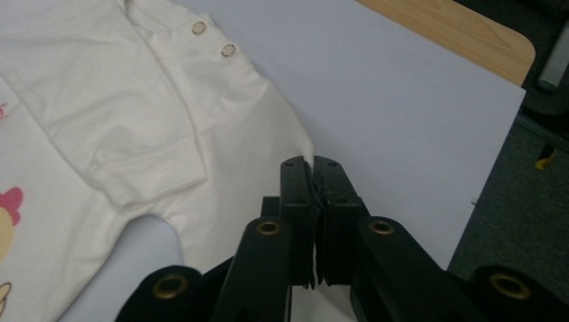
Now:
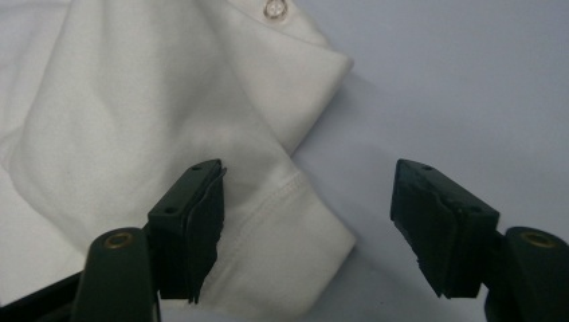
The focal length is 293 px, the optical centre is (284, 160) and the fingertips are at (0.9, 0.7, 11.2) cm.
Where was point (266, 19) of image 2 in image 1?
[222, 57]
